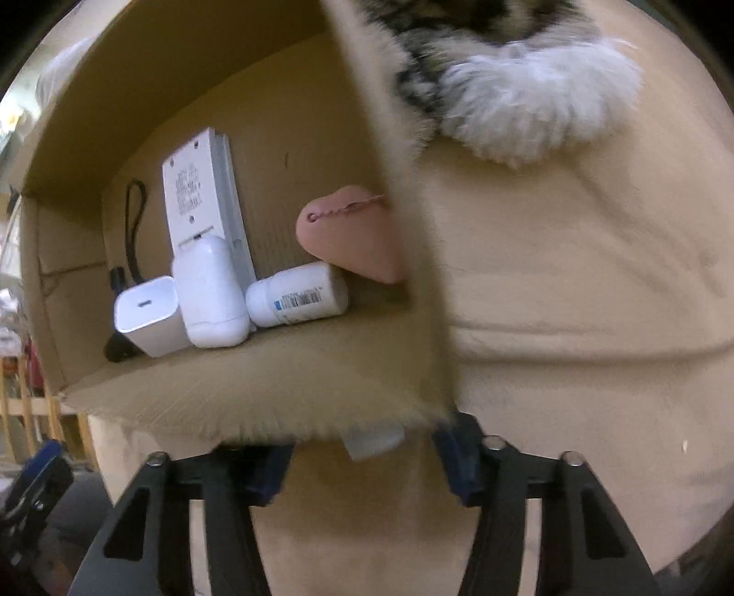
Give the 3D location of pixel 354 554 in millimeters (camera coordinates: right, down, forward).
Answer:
(-6, 131, 117)

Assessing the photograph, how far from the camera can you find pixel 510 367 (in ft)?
0.361

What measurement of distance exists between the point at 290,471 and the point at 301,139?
0.177 meters

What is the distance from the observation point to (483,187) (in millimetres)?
122

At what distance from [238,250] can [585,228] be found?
177mm

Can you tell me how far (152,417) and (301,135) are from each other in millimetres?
143

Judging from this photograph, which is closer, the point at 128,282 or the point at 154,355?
the point at 154,355

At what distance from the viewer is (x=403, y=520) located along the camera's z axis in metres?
0.114

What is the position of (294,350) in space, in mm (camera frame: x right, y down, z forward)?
(-25, 11, 96)

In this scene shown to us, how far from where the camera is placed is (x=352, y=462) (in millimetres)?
125

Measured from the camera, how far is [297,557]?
126 millimetres

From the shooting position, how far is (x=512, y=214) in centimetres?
11.7

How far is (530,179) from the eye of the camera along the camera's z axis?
0.115 metres

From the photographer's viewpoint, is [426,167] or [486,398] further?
[426,167]

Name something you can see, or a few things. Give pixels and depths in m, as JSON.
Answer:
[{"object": "white charger", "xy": [147, 317], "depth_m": 0.115}, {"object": "white scrap", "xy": [372, 443], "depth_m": 0.111}, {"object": "small white bottle", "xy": [298, 296], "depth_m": 0.120}, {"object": "white earbud case", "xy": [211, 289], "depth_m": 0.112}]

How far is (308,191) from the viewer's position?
129mm

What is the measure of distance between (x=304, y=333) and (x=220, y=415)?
5.8 cm

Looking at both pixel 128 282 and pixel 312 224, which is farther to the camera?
pixel 128 282
